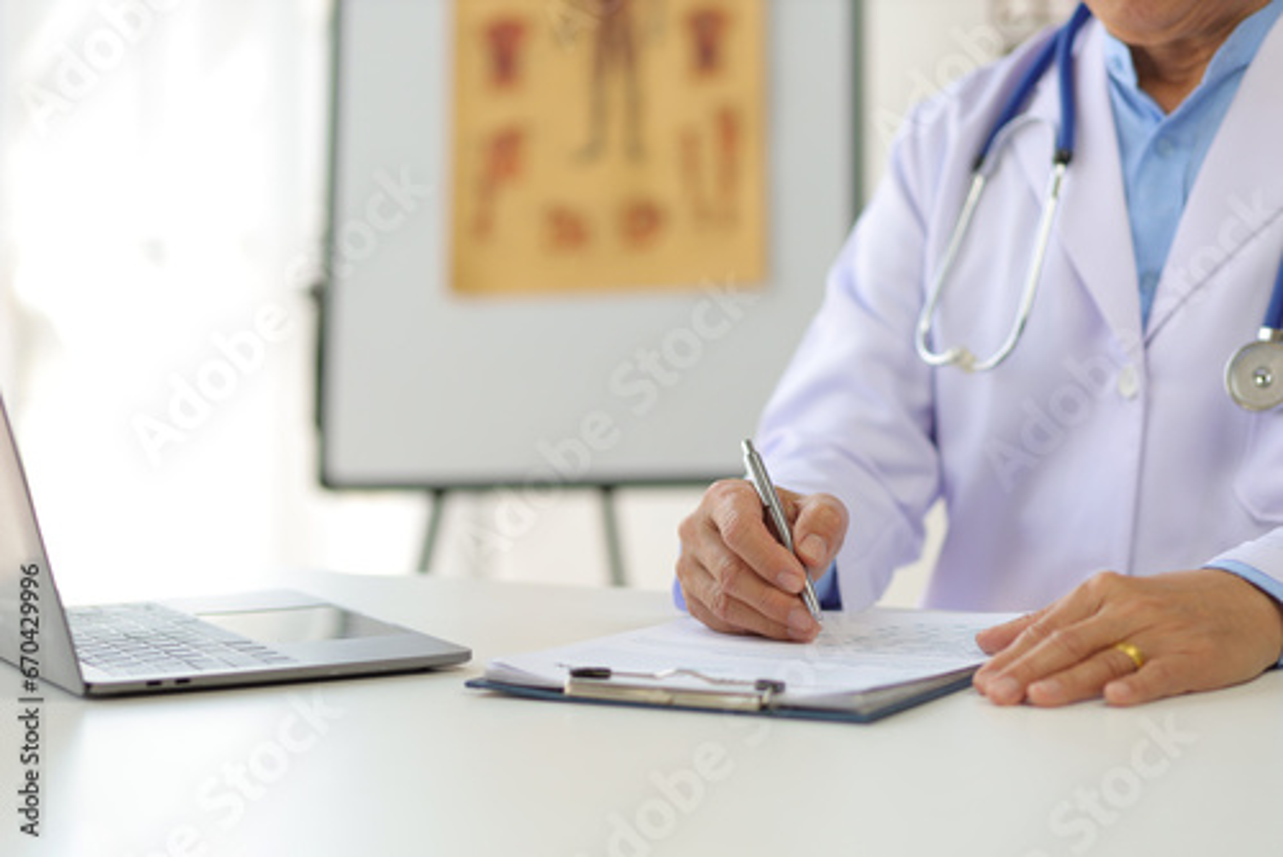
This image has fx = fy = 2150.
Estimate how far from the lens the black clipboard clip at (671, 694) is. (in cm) 114cm
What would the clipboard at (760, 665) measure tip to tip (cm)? 29cm
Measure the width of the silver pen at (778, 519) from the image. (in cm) 1cm
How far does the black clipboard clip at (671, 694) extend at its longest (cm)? 12cm
